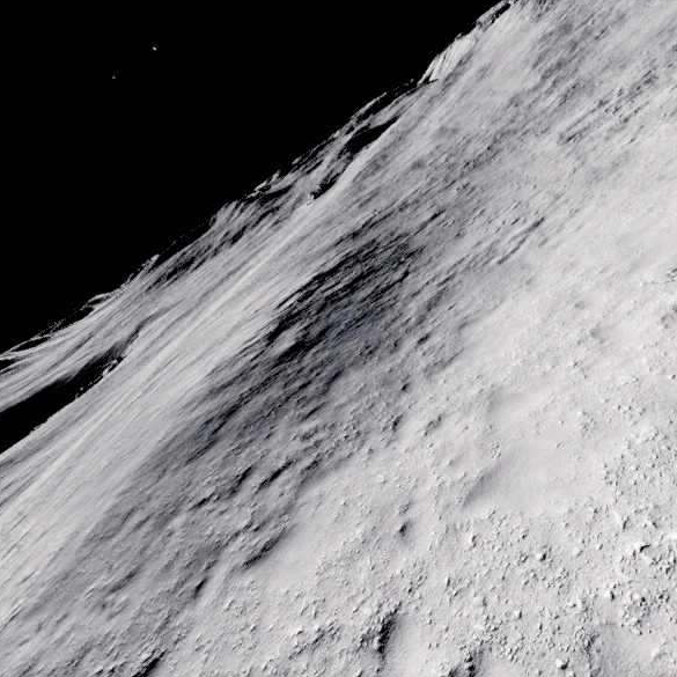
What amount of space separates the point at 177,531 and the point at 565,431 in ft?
27.4

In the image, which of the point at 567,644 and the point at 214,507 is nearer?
the point at 567,644

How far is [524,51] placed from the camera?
57138mm

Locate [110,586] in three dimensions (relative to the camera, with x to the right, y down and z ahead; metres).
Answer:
(-5.03, 5.47, 8.12)

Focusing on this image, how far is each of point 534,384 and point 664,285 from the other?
289cm

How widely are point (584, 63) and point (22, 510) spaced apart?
2216 inches

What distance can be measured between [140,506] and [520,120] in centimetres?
3834

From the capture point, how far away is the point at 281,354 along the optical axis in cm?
1556

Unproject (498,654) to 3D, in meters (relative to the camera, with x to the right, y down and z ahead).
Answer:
(1.48, 2.93, 3.35)

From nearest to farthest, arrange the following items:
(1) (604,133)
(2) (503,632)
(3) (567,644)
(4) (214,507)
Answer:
(3) (567,644)
(2) (503,632)
(4) (214,507)
(1) (604,133)

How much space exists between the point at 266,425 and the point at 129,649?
5680 millimetres

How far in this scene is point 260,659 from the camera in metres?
4.78

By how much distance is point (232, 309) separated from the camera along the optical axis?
104ft

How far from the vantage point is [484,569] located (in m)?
4.12

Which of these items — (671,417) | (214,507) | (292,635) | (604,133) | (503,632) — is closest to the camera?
(503,632)

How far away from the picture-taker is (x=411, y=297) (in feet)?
47.4

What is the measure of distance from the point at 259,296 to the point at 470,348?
22.5 metres

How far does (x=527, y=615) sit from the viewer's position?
3.47 m

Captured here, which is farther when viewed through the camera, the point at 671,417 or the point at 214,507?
the point at 214,507

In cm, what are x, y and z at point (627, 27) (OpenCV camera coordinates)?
(2524, -2713, 3256)

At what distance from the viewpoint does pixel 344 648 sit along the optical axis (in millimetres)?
4316

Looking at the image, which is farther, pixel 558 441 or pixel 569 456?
pixel 558 441

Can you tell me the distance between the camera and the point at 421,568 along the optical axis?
465 cm
